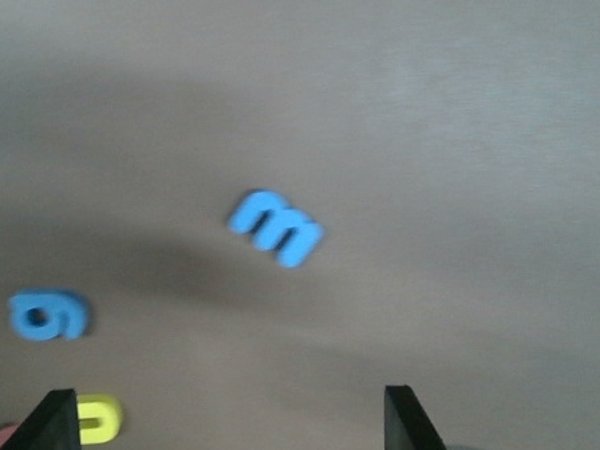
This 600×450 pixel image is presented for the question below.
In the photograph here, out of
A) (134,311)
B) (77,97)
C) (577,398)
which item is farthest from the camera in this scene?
(577,398)

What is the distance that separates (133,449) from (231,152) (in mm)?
163

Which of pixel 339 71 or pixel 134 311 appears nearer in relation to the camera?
pixel 339 71

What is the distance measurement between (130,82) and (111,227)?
0.219ft

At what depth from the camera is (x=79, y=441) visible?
0.486 feet

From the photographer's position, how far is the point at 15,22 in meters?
0.211

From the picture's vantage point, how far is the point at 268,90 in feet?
0.743

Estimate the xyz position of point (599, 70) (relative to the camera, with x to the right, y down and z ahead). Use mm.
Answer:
(133, -69, 235)

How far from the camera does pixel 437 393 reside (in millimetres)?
270

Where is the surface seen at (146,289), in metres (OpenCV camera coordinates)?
(-0.074, 0.031, 0.245)

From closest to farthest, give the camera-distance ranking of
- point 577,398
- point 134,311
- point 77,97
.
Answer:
point 77,97 → point 134,311 → point 577,398

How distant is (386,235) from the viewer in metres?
0.247

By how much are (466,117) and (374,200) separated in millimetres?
55

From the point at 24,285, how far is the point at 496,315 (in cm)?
22.9

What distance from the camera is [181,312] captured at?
0.818ft

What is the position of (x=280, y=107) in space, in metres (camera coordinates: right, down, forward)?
(-0.009, -0.052, 0.229)

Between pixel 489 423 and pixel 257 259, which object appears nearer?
pixel 257 259

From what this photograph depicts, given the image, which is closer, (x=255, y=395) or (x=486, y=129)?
(x=486, y=129)

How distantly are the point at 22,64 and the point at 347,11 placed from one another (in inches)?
5.66

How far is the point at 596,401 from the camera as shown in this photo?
0.277m

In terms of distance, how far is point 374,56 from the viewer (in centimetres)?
22.7

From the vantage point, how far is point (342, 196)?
9.48 inches

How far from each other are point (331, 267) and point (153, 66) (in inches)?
4.82
